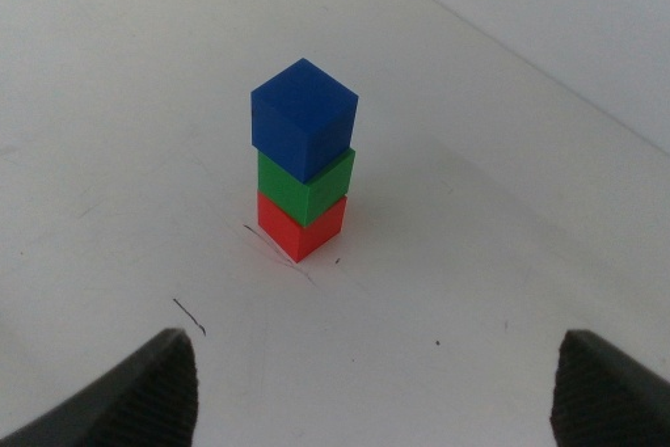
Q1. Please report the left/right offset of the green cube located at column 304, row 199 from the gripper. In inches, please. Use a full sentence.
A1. The left-right offset of the green cube located at column 304, row 199 with respect to the end effector is 1.4 in left.

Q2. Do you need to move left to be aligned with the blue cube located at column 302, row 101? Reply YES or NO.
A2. YES.

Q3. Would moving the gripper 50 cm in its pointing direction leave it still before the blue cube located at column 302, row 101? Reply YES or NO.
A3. NO.

